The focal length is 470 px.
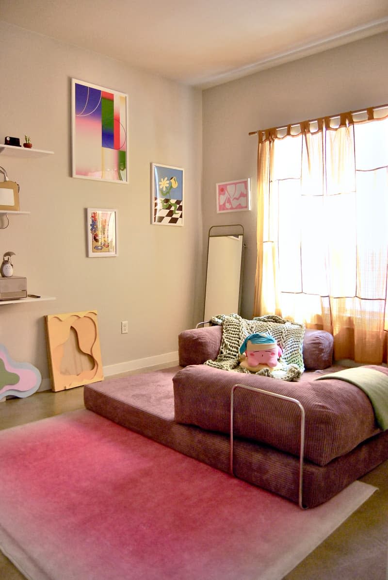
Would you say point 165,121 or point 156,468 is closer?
point 156,468

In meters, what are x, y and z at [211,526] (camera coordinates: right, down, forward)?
(0.07, 1.00, 1.99)

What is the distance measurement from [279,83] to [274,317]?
2.18m

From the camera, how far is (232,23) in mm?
3551

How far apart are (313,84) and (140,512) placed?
12.0 feet

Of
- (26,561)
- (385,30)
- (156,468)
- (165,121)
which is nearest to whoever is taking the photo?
(26,561)

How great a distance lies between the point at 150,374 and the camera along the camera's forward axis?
3734 millimetres

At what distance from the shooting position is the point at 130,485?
2.35 meters

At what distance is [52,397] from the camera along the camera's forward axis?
3.78 meters

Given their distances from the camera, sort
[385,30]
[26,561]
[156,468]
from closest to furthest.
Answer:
1. [26,561]
2. [156,468]
3. [385,30]

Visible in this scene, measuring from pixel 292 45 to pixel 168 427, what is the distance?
326 cm

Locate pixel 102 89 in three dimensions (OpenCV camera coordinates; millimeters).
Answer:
(-816, -1778, 4168)

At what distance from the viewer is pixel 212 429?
2.53 meters

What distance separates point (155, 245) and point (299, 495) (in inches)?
122

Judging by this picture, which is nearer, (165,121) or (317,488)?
(317,488)

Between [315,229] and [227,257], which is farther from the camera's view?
[227,257]

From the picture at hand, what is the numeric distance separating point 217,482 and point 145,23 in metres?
3.23

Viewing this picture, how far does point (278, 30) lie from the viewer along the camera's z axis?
368 cm

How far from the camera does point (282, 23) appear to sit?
356cm

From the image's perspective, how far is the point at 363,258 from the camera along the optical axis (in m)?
3.72

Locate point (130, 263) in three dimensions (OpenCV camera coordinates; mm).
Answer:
(-618, -254, 4547)

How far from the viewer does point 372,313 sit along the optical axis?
3697 millimetres

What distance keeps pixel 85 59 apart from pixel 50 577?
12.6ft
